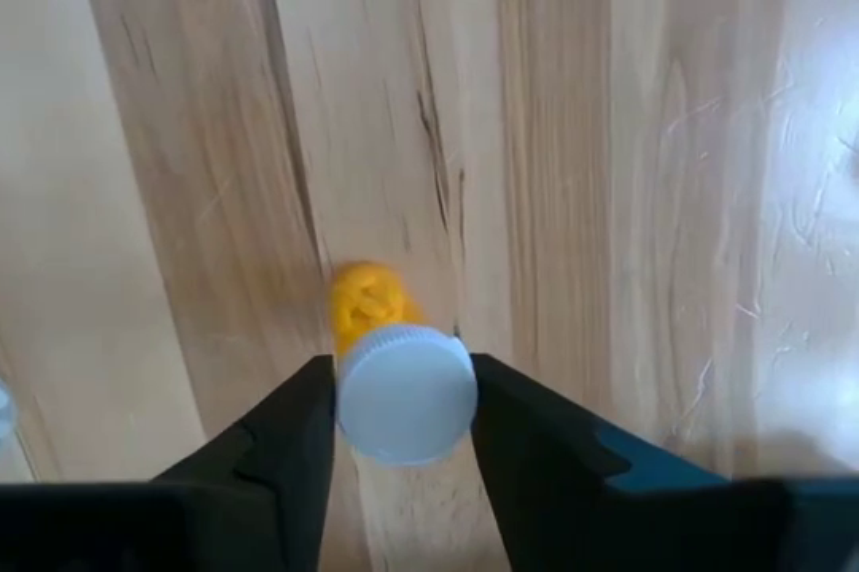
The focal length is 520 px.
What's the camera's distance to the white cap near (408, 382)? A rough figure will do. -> About 9 cm
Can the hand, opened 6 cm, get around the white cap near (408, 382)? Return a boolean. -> True
